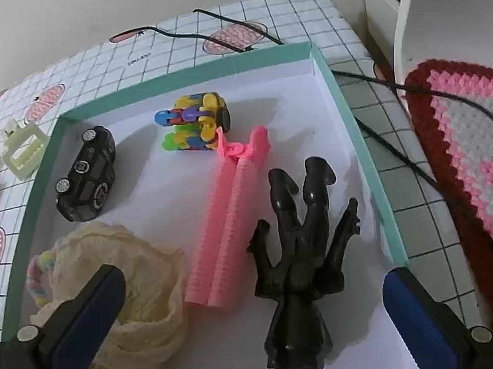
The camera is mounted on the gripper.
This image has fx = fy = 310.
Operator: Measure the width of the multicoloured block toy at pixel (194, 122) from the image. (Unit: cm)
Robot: roughly 4.7 centimetres
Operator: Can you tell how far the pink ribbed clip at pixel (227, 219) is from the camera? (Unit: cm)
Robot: Looks like 15.5 centimetres.
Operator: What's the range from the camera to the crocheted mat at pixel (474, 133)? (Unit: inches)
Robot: Depth: 7.5 inches.
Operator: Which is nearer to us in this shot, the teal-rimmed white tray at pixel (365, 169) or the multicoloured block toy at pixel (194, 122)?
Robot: The closer one is the teal-rimmed white tray.
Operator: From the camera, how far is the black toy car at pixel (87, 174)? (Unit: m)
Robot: Approximately 0.190 metres.
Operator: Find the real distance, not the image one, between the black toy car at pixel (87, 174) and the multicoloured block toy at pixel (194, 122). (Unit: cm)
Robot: It's about 8.2 centimetres.
